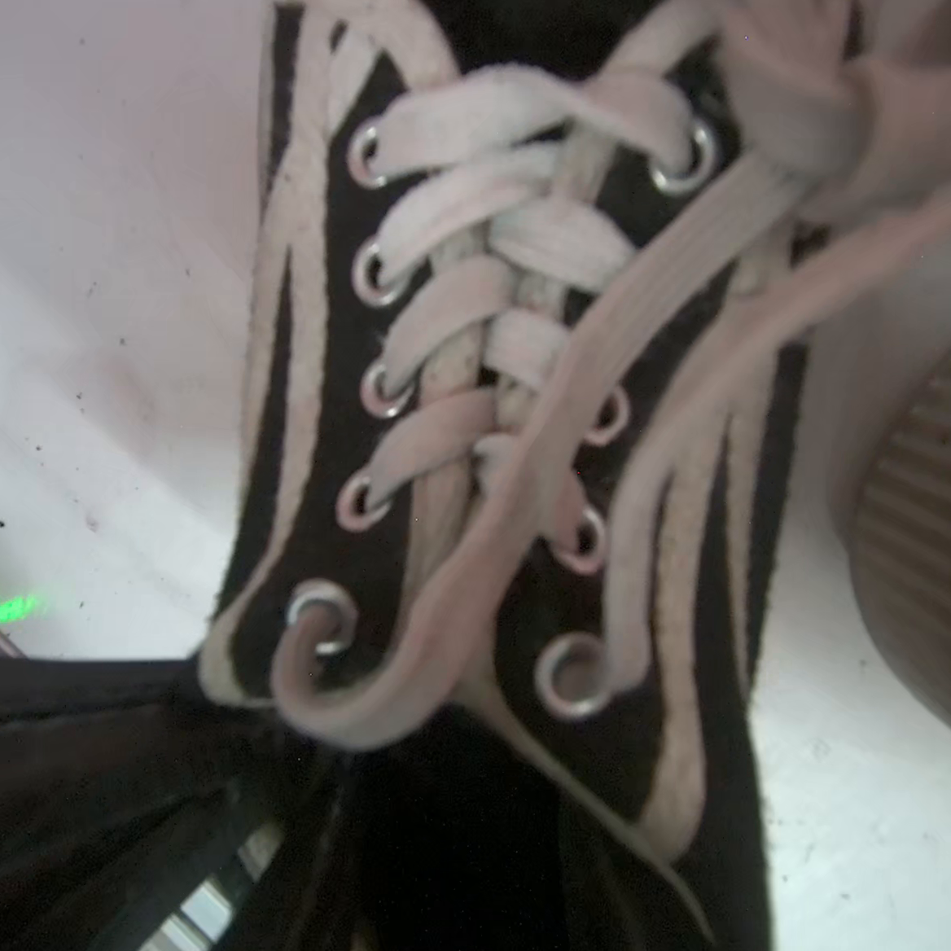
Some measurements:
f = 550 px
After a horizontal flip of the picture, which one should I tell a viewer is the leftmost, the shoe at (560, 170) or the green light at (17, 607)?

the shoe

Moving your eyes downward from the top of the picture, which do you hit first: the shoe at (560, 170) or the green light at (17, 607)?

the shoe

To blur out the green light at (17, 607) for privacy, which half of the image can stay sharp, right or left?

right

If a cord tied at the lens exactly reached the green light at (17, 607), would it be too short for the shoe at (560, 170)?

no

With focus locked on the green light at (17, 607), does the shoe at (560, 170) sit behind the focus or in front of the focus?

in front of the focus

